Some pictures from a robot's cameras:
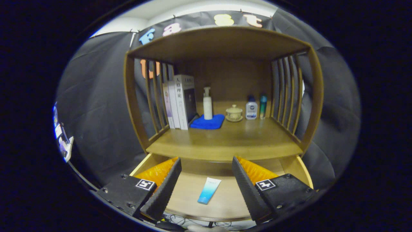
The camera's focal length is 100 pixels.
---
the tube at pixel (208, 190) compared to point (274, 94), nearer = the tube at pixel (208, 190)
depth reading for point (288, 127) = 313 mm
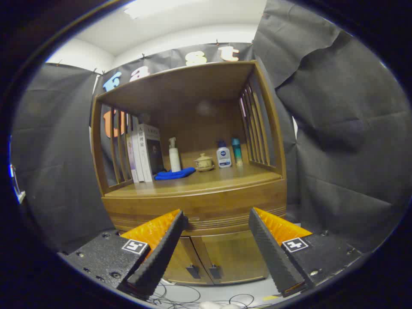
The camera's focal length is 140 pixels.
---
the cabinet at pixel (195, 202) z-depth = 298 mm
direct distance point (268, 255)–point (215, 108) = 671 mm
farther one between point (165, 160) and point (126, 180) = point (165, 160)
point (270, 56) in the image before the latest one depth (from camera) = 308 mm
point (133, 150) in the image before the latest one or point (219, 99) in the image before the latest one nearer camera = point (219, 99) in the image before the latest one
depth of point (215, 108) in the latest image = 645 mm
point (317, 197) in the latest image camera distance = 543 mm
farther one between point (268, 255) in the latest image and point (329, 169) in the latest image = point (329, 169) in the latest image
